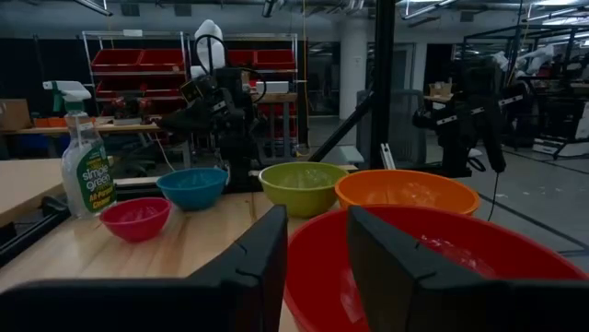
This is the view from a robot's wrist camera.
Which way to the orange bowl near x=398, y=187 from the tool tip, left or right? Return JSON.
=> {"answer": "right"}
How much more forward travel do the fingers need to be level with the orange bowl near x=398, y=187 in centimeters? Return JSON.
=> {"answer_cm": 38.7}
